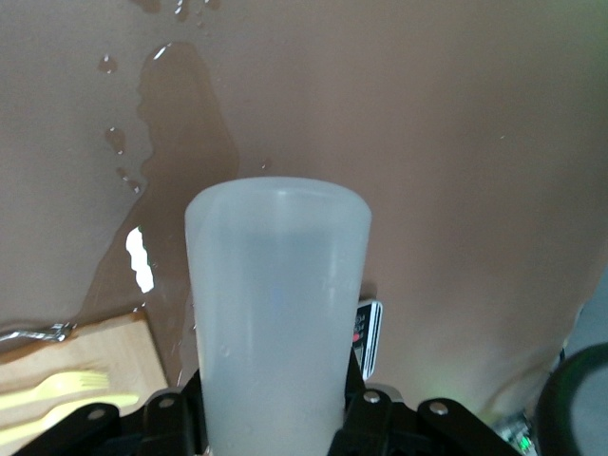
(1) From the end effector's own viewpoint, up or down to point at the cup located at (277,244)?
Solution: up
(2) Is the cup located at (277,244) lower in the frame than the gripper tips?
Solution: no
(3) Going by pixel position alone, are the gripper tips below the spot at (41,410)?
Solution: no
